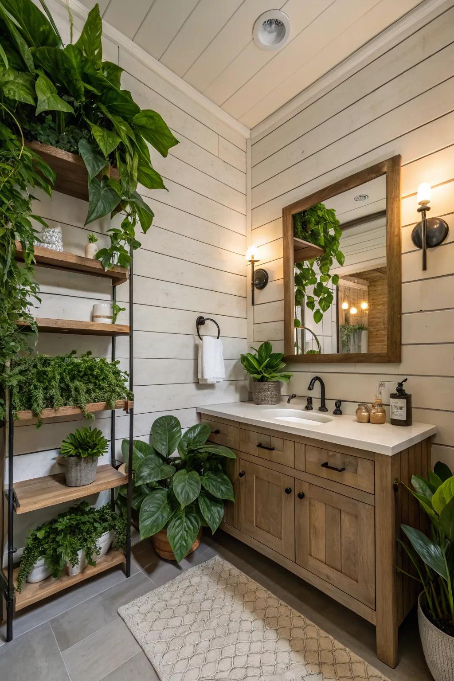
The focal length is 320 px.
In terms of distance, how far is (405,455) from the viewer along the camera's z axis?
4.45 ft

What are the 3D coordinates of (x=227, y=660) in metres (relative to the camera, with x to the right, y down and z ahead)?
(0.00, 1.23, 1.24)

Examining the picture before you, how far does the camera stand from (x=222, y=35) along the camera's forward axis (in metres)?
1.89

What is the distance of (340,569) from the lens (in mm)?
1398

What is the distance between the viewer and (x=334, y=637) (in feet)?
4.42

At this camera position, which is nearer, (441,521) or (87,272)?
(441,521)

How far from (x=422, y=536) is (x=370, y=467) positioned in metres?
0.27

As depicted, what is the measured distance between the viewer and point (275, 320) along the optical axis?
8.00 feet

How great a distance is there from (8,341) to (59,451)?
28.1 inches

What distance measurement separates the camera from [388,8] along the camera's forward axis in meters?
1.71

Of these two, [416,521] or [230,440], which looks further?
[230,440]

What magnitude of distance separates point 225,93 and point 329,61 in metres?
0.72

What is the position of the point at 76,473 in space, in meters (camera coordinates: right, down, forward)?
(-0.70, 0.62, 1.50)

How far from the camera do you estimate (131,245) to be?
5.42 ft

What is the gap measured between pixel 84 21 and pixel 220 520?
283 centimetres

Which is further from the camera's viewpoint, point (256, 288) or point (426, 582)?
point (256, 288)

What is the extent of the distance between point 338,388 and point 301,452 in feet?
2.00

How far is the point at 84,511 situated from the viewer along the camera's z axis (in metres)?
1.64

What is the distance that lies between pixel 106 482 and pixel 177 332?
0.99 metres

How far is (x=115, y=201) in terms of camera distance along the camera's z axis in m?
1.46

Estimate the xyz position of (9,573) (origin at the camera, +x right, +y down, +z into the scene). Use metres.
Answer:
(-0.86, 0.92, 1.28)

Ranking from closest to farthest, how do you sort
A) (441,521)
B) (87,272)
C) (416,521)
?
(441,521)
(416,521)
(87,272)

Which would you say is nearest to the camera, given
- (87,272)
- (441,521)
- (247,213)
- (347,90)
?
(441,521)
